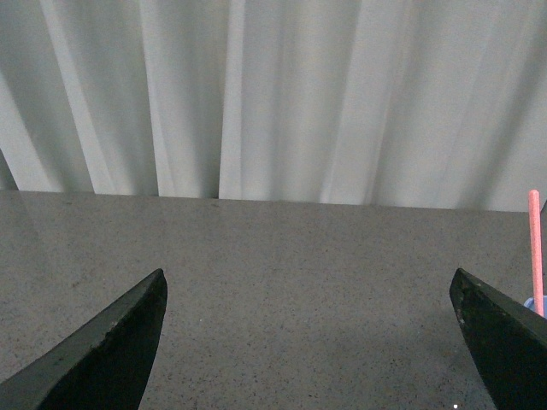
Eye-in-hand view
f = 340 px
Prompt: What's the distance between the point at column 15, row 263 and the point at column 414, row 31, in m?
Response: 0.694 metres

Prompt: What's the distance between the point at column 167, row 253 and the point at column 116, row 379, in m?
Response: 0.478 metres

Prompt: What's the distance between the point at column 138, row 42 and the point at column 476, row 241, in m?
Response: 0.653 metres

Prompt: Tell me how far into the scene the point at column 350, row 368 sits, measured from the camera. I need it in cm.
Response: 36.8 centimetres

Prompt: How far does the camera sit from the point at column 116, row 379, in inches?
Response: 2.9 inches

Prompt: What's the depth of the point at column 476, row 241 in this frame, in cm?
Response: 57.8 centimetres

